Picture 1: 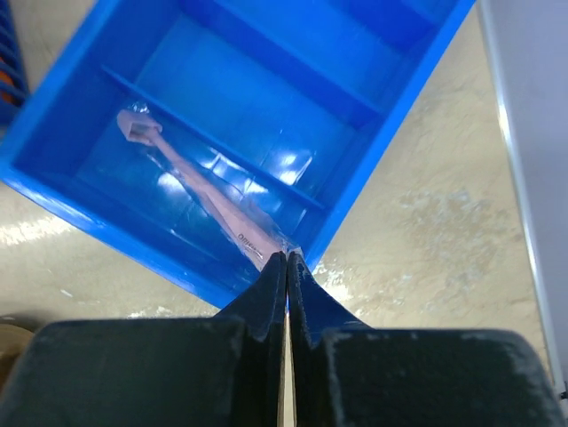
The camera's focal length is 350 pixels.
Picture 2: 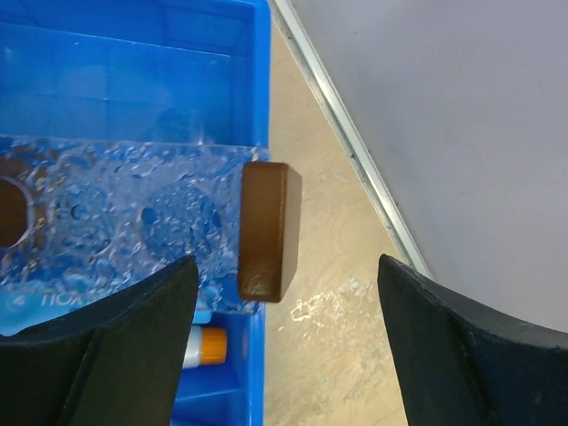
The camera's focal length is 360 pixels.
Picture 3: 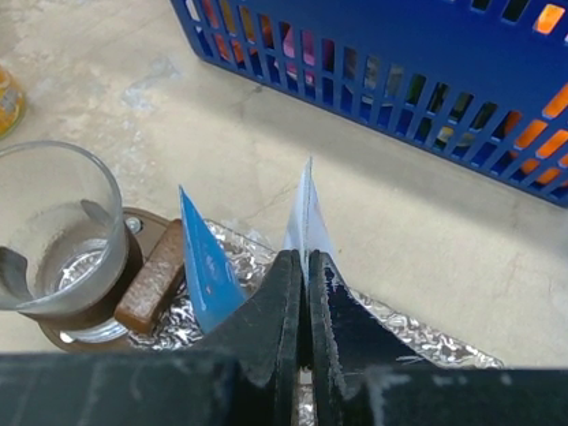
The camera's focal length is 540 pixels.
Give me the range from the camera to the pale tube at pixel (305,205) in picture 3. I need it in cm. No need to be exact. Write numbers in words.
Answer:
thirteen centimetres
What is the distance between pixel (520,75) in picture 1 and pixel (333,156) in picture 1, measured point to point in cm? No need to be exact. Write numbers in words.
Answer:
twenty-two centimetres
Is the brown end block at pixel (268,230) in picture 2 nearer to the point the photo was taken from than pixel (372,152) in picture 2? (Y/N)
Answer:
Y
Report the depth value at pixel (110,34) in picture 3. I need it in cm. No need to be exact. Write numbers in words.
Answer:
forty-six centimetres
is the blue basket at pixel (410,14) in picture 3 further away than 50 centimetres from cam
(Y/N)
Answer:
N
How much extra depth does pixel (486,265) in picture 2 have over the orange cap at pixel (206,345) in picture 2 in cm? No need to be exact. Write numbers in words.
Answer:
seven centimetres
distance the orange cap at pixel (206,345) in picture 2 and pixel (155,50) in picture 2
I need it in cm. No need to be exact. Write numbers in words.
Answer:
twenty-two centimetres
